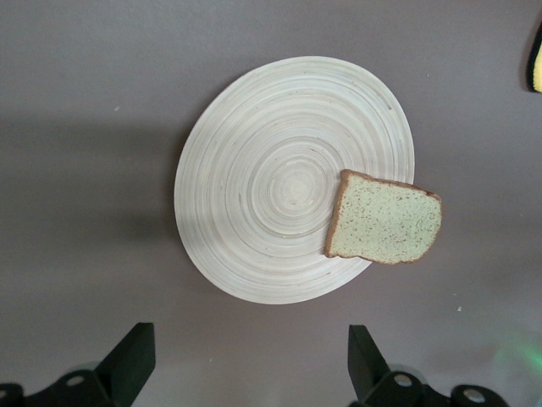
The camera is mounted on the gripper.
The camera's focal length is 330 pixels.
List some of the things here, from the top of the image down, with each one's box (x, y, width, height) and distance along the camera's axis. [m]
round white wooden plate: [174, 57, 240, 247], 0.377 m
bread slice: [324, 170, 118, 95], 0.416 m

